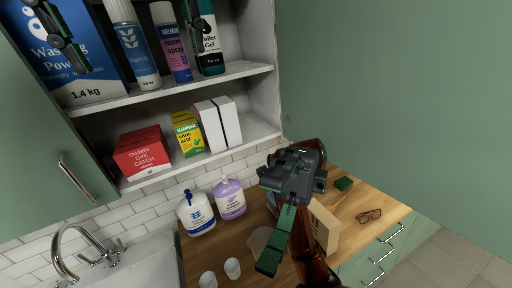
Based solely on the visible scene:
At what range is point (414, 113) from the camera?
32.7 cm

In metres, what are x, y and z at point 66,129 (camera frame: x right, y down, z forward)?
(-0.427, -0.033, 0.422)

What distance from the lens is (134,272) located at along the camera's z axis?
90.6cm

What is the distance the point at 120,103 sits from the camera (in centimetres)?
47.3

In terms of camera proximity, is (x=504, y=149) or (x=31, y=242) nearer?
(x=504, y=149)

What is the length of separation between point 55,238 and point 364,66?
104.2cm

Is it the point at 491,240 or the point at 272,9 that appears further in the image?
the point at 272,9

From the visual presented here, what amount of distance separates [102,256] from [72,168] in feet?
2.14

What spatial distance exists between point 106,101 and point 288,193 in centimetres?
49.9

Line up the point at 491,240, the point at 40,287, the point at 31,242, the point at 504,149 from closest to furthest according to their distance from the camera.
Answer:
1. the point at 504,149
2. the point at 491,240
3. the point at 31,242
4. the point at 40,287

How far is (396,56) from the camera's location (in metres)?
0.32

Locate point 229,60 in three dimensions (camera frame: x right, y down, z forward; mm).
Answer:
(-115, -361, 812)

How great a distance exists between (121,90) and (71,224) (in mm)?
607

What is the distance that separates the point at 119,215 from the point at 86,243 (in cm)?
19.0

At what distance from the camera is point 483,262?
1.43 meters

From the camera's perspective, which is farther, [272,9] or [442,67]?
[272,9]

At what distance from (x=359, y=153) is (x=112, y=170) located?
777mm

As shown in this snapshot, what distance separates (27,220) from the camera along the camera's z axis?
46.1 centimetres

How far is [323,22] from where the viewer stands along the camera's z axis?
408 mm

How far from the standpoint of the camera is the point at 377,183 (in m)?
0.44

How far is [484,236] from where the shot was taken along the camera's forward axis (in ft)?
1.01

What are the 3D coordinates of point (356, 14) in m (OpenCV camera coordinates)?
(0.186, -0.239, 0.347)

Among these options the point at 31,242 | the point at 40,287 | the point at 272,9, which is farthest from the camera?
the point at 40,287
